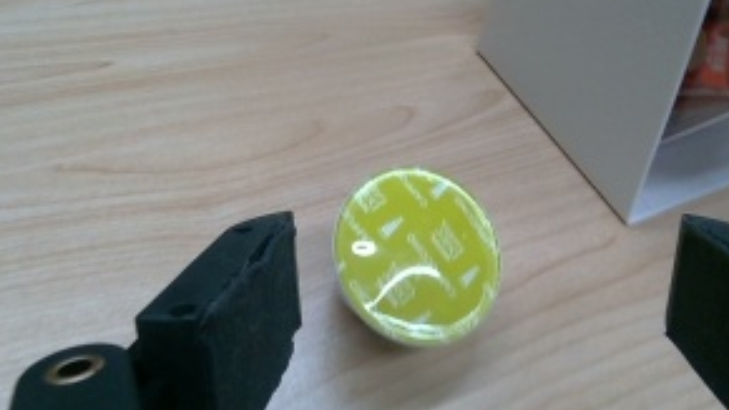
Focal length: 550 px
width of the pod	0.048 meters.
